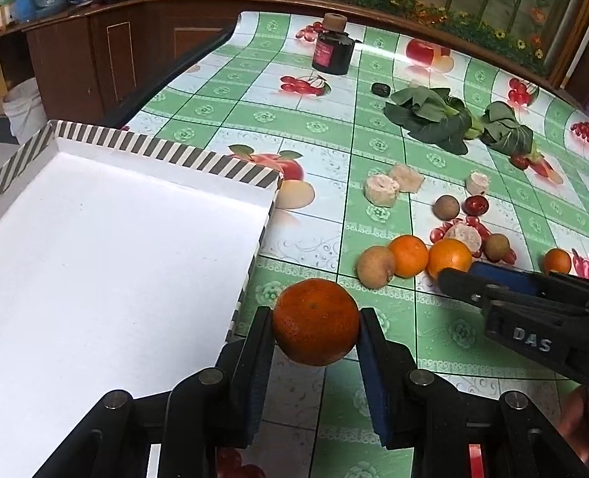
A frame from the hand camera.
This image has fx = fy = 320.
| the spot at x=259, y=229 farther than the spot at x=330, y=397 by (inches) | 2.5 |
| distance from the spot at x=210, y=192 to the spot at x=67, y=285 (inches) | 4.9 |
| the spot at x=277, y=425 z distance from camera (inches) | 5.9 |
| the spot at x=41, y=259 range from camera (inches) | 6.9 |
